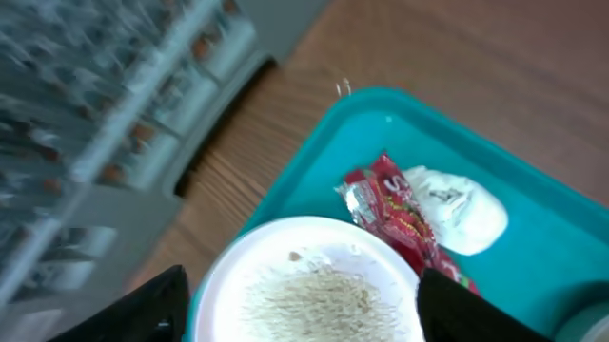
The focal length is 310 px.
[request] Figure out whether the white tissue lies left or right of the hand.
(1) left (2) right
[reply] (2) right
[request] Operator check: the teal tray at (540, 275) left or right of TCP?
(1) left (2) right
[reply] (2) right
[request] How far does the hand have to reach forward to get level with the teal tray?
(1) 4.6 centimeters (2) 9.4 centimeters (3) 19.3 centimeters (4) 2.3 centimeters
[reply] (2) 9.4 centimeters
